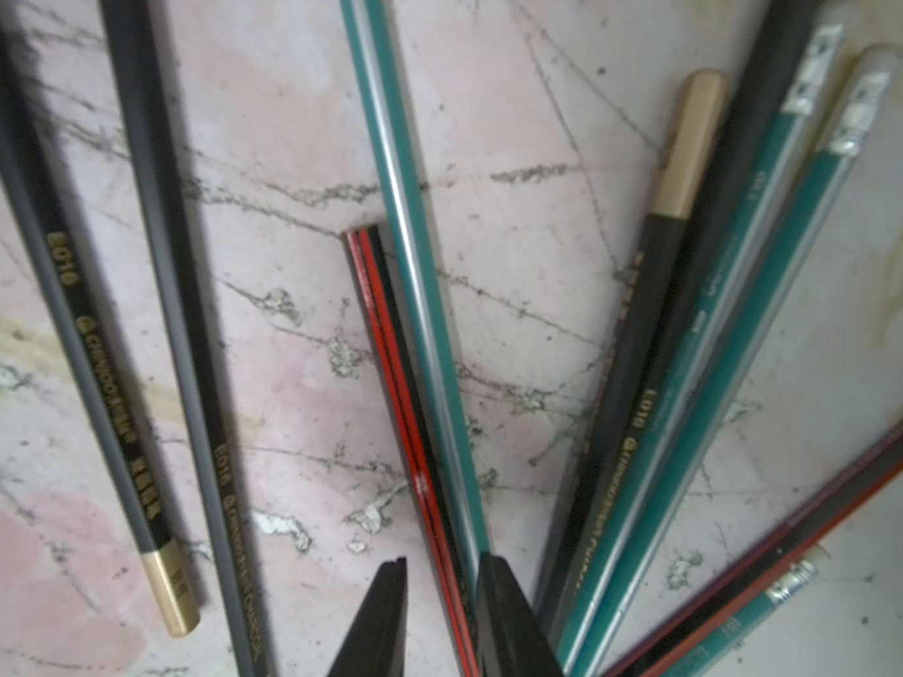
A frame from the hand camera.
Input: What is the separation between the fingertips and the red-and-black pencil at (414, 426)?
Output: Approx. 1.3 in.
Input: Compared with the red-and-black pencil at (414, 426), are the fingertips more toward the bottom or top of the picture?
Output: Bottom.
